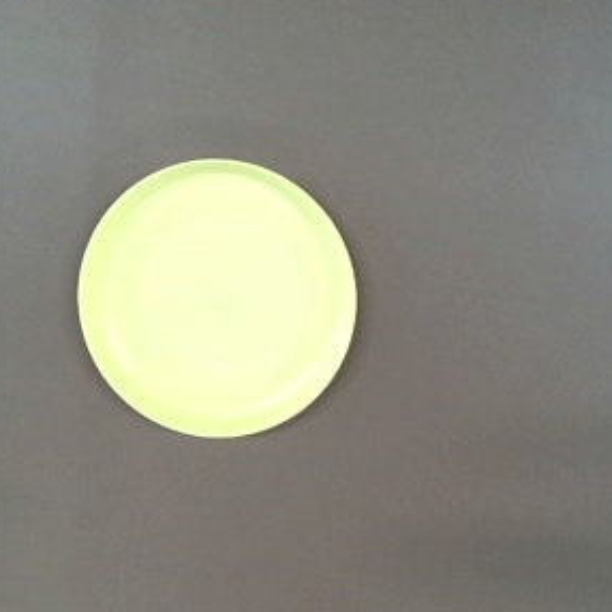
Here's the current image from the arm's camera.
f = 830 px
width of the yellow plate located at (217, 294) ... 185 millimeters
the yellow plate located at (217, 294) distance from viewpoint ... 565 millimeters
